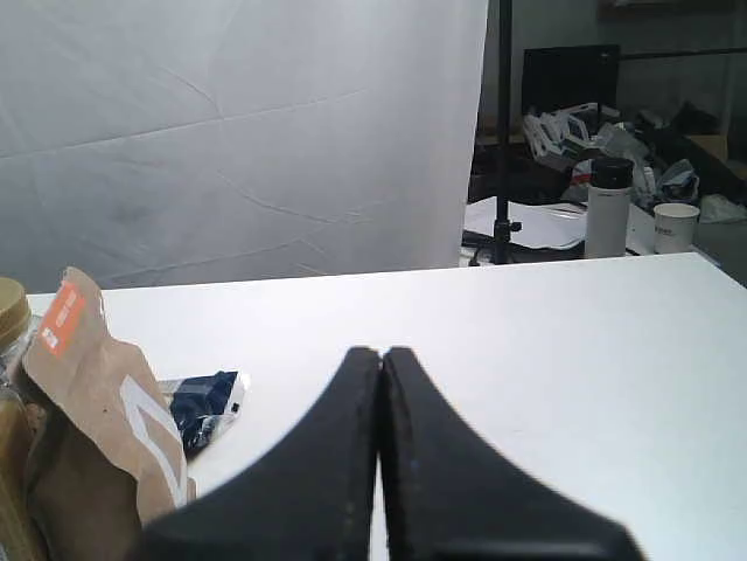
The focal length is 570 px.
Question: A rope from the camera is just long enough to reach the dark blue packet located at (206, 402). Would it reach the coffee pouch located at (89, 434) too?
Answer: yes

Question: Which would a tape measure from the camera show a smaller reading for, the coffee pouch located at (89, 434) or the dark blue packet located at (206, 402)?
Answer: the coffee pouch

